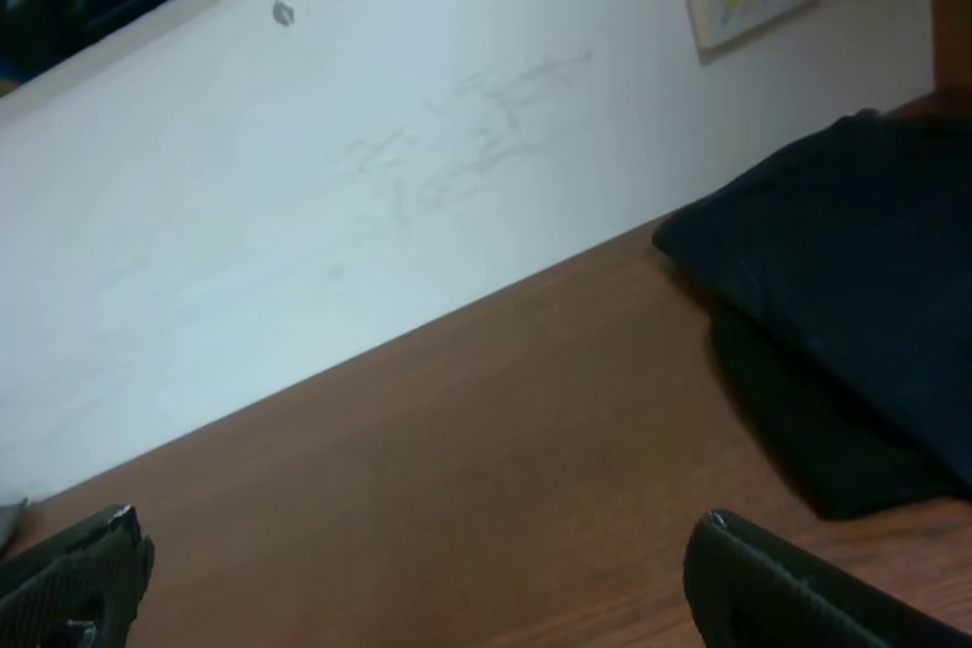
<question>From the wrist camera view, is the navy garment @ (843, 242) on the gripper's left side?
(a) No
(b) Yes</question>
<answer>a</answer>
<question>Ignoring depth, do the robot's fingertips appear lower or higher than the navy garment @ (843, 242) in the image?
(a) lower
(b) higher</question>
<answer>a</answer>
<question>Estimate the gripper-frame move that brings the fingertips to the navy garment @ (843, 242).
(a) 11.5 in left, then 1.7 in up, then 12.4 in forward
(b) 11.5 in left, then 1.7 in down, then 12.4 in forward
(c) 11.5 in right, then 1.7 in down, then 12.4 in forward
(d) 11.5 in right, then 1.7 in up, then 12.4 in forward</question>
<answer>c</answer>
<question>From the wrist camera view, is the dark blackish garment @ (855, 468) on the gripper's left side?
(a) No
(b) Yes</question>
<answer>a</answer>
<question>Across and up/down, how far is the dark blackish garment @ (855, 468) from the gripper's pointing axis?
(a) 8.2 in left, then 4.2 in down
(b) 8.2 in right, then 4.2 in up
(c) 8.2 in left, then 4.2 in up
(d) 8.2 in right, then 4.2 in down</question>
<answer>d</answer>
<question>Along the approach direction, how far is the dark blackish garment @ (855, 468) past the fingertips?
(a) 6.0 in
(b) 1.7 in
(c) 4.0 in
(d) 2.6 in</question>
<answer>a</answer>
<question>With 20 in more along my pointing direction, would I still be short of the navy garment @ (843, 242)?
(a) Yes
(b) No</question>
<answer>b</answer>
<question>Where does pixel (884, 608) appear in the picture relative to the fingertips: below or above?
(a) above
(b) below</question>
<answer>b</answer>
